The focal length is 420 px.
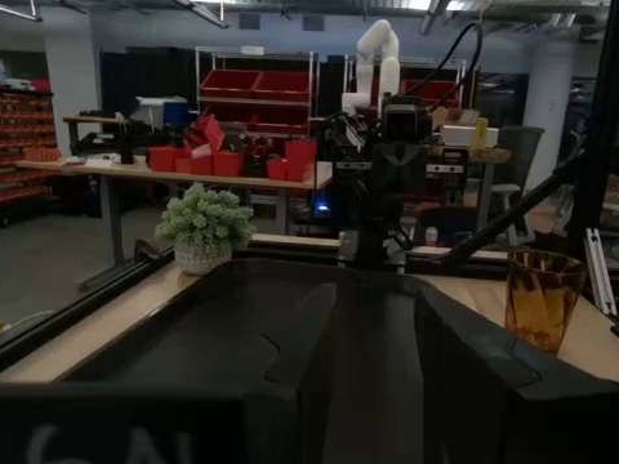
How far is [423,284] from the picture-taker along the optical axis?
0.690 m

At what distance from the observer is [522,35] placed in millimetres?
4543

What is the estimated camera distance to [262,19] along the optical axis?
5.028 m

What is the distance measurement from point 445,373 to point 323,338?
0.089 ft

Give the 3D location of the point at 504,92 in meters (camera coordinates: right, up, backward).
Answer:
(2.273, 1.628, -4.670)

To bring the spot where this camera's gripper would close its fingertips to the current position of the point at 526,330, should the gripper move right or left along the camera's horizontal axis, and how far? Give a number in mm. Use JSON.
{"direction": "right", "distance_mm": 240}

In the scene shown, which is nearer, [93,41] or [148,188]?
[148,188]

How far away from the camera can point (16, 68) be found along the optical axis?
4.991m

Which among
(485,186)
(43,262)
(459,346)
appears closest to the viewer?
(459,346)

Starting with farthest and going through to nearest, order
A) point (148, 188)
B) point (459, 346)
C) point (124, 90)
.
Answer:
1. point (124, 90)
2. point (148, 188)
3. point (459, 346)

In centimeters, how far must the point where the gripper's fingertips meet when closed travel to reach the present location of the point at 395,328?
49.4

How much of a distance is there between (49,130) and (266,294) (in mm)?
5022

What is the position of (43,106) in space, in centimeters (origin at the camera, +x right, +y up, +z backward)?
(-282.0, 133.7, -467.1)

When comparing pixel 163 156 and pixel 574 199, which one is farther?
pixel 163 156

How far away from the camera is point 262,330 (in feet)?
1.859

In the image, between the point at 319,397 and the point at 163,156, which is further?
the point at 163,156

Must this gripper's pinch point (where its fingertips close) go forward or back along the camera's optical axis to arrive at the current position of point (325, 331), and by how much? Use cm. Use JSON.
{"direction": "back", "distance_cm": 2.9}

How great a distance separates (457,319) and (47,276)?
352.6 cm

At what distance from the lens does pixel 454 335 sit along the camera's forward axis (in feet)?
0.252

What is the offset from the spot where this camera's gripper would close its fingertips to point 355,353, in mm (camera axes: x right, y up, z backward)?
(38, -130, -403)

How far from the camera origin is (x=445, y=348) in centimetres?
8.2

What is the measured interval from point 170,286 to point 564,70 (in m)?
5.201

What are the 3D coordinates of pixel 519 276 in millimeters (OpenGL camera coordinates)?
(249, -53, -476)

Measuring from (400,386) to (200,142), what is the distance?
2.553 m

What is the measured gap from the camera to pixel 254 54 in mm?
4941

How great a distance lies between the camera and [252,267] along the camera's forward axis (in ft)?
2.518

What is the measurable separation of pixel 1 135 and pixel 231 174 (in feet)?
9.802
